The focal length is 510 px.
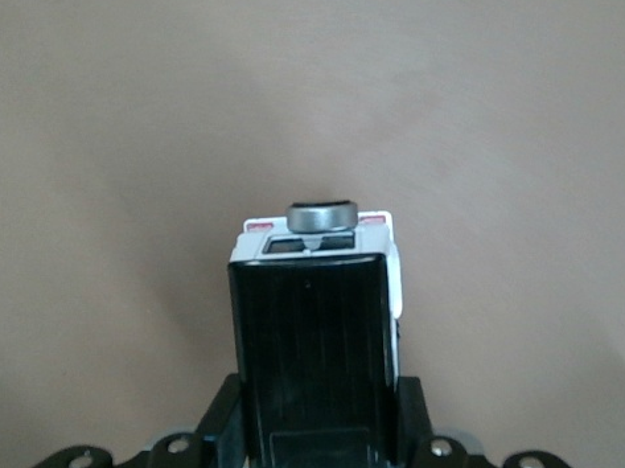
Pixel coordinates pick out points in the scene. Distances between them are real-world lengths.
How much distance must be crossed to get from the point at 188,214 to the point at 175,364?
0.248 ft

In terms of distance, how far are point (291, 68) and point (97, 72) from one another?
0.303ft

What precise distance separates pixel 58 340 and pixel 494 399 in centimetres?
22.2

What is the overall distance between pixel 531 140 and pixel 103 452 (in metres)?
0.219

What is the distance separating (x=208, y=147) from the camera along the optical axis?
0.252 metres

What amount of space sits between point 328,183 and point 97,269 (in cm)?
12.1

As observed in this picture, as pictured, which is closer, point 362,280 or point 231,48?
point 362,280

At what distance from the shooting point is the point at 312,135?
24.8 centimetres

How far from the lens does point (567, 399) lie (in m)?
0.256

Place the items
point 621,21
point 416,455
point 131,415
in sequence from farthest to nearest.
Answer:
point 131,415 → point 621,21 → point 416,455

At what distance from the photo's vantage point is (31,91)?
0.253m

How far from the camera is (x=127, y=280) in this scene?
26.1 cm

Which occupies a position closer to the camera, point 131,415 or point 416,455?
point 416,455

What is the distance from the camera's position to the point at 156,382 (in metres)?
0.266

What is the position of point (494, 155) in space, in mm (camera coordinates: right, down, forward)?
(90, -39, 244)

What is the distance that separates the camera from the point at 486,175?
246mm

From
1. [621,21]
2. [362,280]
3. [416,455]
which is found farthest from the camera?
[621,21]

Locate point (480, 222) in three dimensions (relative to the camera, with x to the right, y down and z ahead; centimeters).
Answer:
(8.4, -0.6, 24.9)

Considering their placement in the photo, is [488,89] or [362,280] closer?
[362,280]

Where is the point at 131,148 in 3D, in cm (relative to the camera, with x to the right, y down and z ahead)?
(-8.7, -4.1, 25.4)

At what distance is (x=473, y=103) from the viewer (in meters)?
0.242

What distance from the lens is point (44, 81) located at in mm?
253

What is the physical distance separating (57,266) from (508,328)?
227 millimetres
